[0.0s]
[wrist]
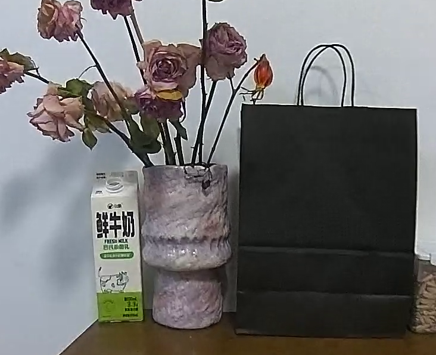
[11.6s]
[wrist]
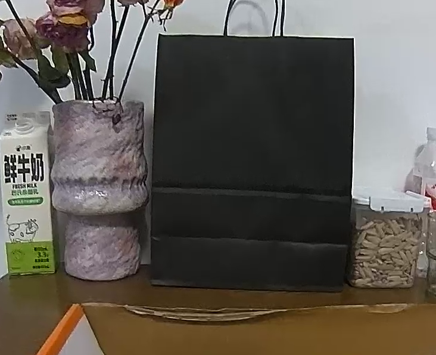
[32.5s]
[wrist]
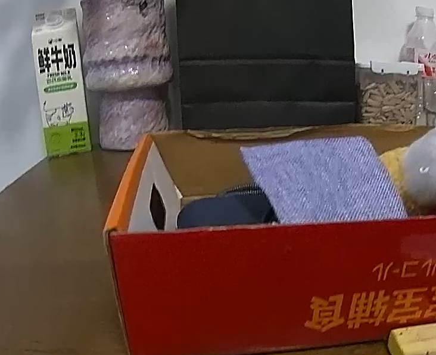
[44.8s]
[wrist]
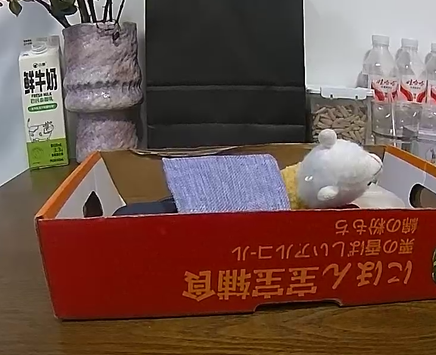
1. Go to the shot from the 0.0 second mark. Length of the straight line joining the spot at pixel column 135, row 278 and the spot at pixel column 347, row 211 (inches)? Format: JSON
{"estimate_in": 13.1}
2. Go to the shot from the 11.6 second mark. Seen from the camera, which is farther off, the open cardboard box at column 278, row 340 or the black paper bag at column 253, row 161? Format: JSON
{"estimate": "black paper bag"}
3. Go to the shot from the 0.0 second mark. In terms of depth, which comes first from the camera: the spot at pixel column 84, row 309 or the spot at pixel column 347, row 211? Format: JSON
{"estimate": "spot at pixel column 347, row 211"}
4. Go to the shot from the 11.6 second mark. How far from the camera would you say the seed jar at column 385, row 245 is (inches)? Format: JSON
{"estimate_in": 22.2}
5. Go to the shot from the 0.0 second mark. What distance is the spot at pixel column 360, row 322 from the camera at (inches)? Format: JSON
{"estimate_in": 23.3}
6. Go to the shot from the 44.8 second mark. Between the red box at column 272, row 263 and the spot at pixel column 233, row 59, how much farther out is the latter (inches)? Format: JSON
{"estimate_in": 17.1}
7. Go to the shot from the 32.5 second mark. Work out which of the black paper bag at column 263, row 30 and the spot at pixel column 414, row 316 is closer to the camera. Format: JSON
{"estimate": "spot at pixel column 414, row 316"}
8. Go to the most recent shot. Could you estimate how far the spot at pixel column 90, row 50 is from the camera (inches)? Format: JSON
{"estimate_in": 26.9}
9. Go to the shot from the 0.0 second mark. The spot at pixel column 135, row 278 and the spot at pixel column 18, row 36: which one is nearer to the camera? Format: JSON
{"estimate": "spot at pixel column 135, row 278"}
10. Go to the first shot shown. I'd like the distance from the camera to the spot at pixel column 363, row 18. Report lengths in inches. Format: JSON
{"estimate_in": 27.4}
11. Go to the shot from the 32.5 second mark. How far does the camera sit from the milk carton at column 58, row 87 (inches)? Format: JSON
{"estimate_in": 25.7}
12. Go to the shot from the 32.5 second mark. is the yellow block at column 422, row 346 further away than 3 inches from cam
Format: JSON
{"estimate": true}
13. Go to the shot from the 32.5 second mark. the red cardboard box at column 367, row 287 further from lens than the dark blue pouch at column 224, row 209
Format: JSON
{"estimate": false}
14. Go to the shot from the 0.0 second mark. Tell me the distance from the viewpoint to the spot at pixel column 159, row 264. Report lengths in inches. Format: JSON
{"estimate_in": 24.7}
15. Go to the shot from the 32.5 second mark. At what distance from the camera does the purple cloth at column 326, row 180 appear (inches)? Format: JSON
{"estimate_in": 11.2}
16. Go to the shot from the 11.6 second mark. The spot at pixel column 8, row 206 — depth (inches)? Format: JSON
{"estimate_in": 23.0}
